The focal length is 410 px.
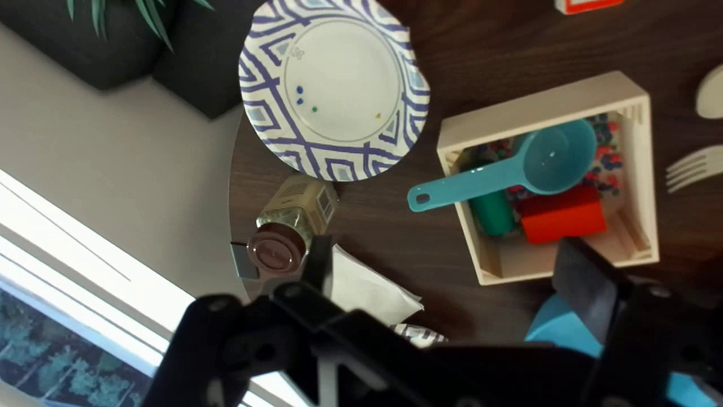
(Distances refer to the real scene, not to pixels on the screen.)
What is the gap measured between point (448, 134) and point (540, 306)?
8.82 inches

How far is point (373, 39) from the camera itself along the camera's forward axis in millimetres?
318

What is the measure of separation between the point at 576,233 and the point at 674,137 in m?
0.10

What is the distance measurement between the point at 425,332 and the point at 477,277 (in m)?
0.09

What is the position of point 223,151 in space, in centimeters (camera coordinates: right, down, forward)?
(-36.2, -13.9, 107.0)

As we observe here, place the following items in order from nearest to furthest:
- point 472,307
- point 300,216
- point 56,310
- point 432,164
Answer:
point 300,216 < point 432,164 < point 472,307 < point 56,310

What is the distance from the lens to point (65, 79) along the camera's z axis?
92.2cm

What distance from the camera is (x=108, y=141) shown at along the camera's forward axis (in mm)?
903

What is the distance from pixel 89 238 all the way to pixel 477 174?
785 millimetres

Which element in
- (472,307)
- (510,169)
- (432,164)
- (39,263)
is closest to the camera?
(510,169)

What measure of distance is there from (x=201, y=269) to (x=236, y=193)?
1.704 feet

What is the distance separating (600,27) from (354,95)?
184 mm

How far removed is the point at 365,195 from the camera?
39.7 cm

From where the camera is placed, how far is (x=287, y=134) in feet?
1.17

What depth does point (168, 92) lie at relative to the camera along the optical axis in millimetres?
1068

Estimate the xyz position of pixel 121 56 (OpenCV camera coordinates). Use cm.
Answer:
(-53.3, -32.7, 91.3)

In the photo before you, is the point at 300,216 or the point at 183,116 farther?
the point at 183,116

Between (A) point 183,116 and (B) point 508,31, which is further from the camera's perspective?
(A) point 183,116

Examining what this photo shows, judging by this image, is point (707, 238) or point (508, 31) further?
point (707, 238)

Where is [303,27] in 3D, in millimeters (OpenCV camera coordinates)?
(-47, -138, 321)

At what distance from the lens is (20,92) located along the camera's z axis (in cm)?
84.7

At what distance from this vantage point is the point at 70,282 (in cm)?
83.1

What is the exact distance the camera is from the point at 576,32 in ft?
0.95
